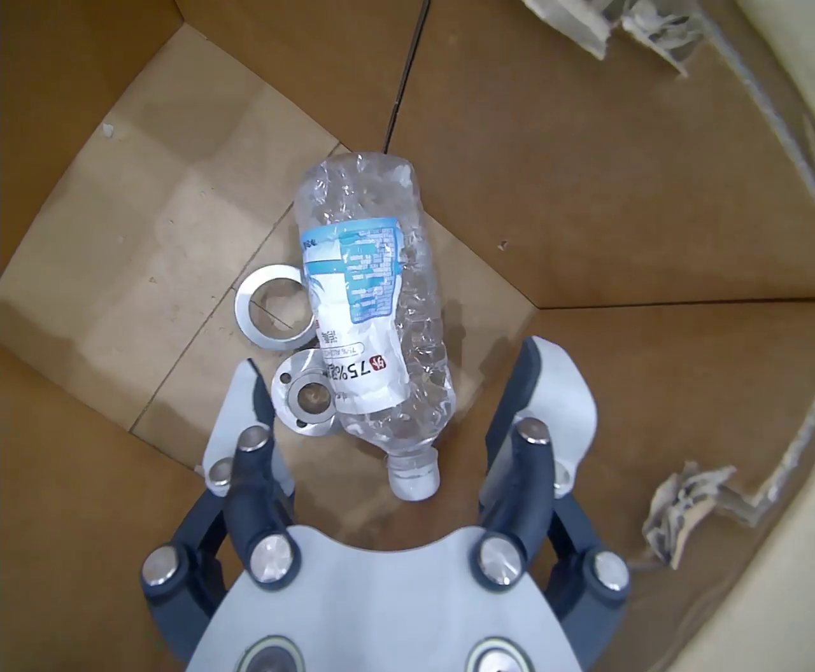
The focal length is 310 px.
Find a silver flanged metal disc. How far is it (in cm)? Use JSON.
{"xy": [301, 392], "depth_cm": 19.1}
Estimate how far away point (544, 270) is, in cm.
17.0
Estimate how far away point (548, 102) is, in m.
0.09
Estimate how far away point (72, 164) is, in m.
0.16
